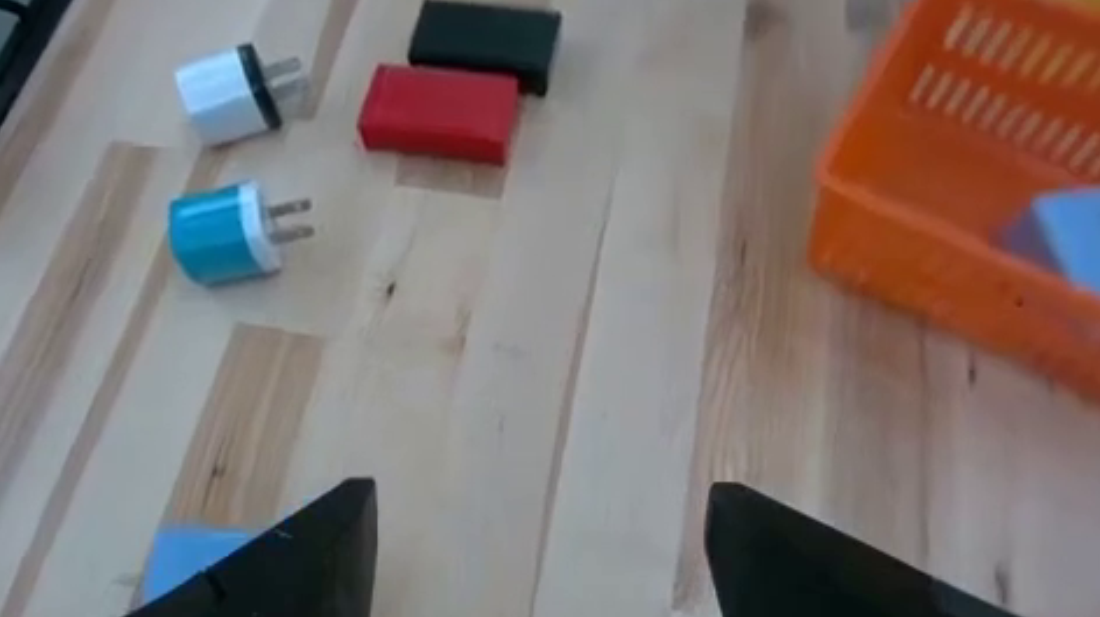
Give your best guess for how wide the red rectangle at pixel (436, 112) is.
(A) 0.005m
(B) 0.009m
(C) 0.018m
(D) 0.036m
D
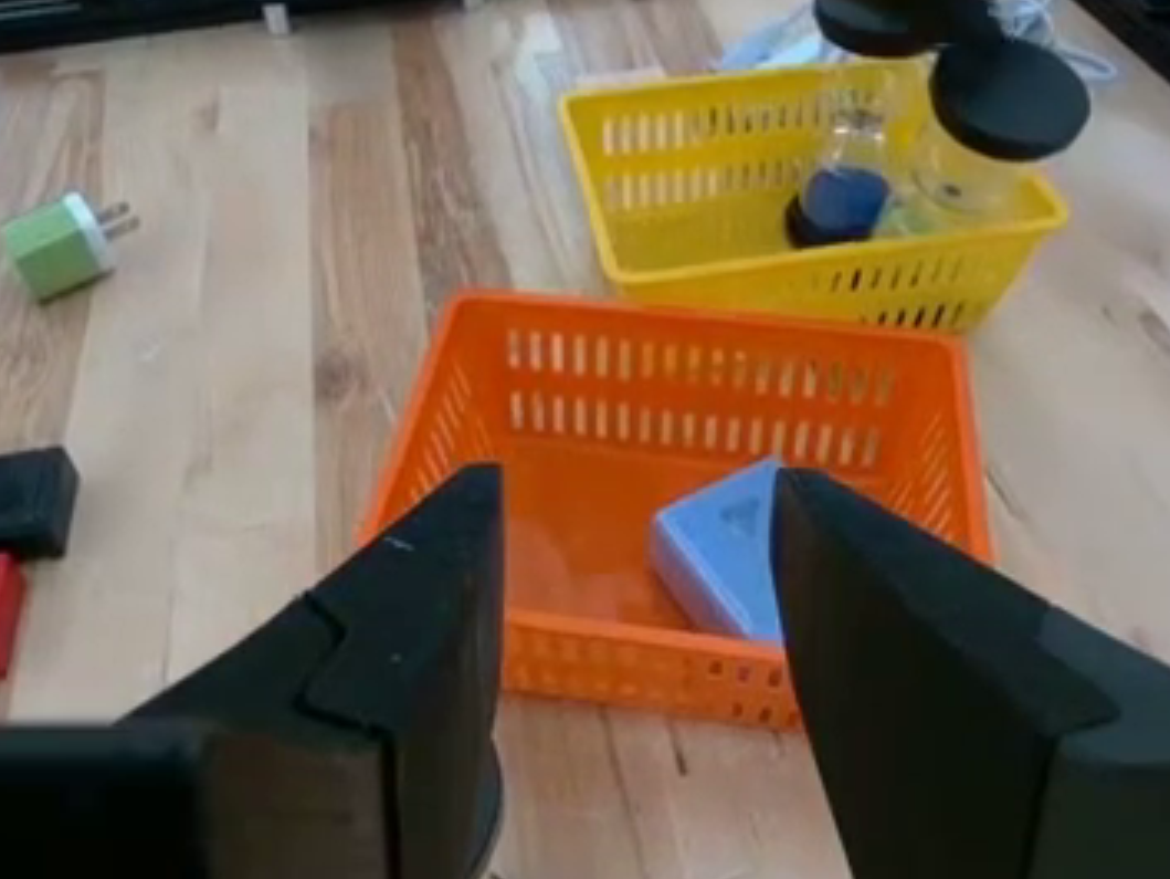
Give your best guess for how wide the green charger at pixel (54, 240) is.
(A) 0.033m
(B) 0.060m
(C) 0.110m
A
